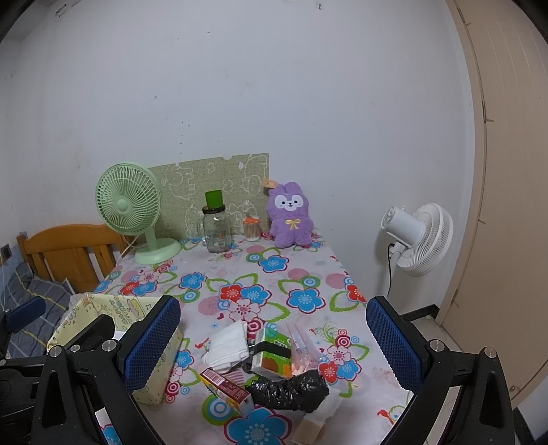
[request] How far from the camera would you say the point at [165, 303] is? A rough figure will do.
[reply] Maybe 4 inches.
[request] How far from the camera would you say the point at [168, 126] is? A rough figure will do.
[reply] Maybe 26 inches.
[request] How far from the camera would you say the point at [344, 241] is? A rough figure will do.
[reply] Maybe 34 inches.
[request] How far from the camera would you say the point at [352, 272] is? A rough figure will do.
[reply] Maybe 36 inches.
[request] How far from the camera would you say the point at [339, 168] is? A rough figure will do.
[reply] Maybe 30 inches.
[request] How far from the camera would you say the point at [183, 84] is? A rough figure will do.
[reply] Maybe 24 inches.
